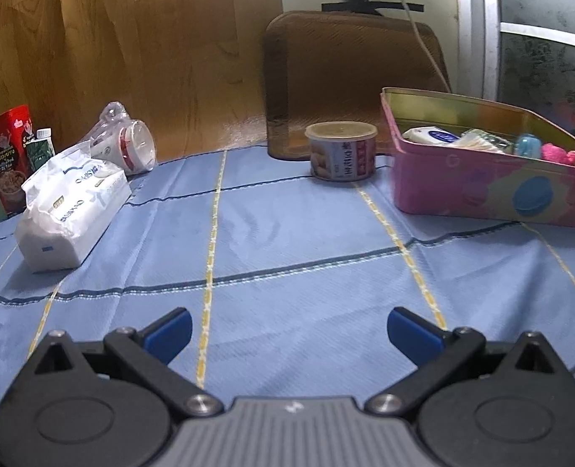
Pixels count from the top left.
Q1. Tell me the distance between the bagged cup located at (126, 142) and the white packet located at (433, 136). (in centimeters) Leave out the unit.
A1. 46.0

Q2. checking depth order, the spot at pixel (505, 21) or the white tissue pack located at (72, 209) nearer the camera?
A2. white tissue pack located at (72, 209)

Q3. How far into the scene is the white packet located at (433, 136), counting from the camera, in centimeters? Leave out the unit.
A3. 40.6

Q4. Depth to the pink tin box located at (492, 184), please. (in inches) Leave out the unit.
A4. 9.3

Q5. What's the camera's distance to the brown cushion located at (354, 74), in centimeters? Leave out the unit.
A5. 49.4

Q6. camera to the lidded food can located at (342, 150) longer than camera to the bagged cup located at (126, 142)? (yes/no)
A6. No

